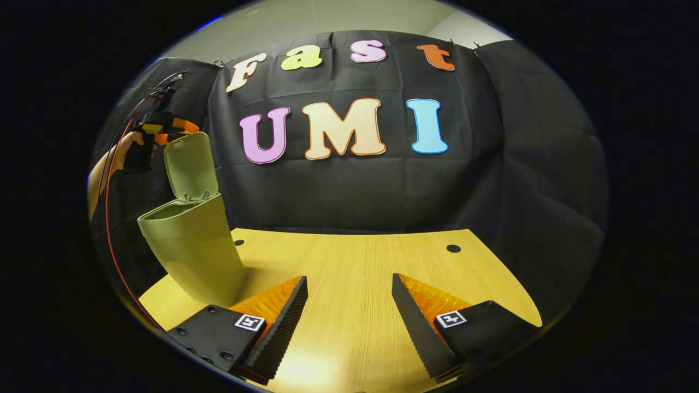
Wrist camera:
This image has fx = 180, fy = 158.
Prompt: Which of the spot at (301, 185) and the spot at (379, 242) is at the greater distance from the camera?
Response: The spot at (301, 185)

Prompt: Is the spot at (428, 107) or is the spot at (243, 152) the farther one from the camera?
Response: The spot at (243, 152)

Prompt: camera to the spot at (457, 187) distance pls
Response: 0.722 m

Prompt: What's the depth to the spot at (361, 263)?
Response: 0.538 m

